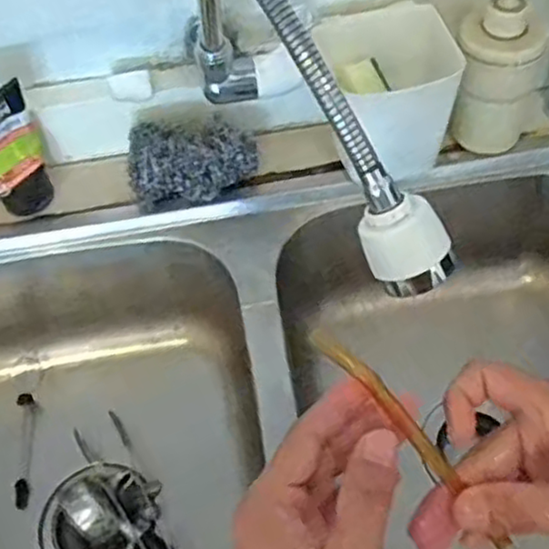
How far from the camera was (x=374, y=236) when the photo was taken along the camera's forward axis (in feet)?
1.330

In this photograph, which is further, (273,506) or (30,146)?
(30,146)

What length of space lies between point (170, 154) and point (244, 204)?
0.295ft

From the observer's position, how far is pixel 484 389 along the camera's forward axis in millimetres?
348

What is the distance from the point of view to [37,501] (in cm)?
72.8

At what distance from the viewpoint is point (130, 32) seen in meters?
0.639

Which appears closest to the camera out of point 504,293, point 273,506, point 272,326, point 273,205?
point 273,506

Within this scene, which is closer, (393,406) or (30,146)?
(393,406)

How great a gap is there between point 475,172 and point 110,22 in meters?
0.368

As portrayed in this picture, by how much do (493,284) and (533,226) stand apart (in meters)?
0.085

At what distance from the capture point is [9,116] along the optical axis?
2.001 feet

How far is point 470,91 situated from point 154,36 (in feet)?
0.949

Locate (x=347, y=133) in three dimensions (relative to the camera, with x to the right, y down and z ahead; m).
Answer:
(0.040, -0.078, 0.384)

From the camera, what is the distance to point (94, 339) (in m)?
0.808

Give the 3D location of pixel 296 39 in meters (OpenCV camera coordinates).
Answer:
(0.012, -0.126, 0.374)

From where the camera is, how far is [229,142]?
64.9cm

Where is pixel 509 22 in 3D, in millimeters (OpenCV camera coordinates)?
(197, -211, 576)

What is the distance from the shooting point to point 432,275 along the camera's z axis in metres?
0.410

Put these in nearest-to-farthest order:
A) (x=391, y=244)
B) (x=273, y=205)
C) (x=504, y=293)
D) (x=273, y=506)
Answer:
(x=273, y=506) < (x=391, y=244) < (x=273, y=205) < (x=504, y=293)

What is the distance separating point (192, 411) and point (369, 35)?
441 millimetres

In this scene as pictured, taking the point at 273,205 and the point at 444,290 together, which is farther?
the point at 444,290

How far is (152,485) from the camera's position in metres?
0.721

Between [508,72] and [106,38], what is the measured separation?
358 millimetres
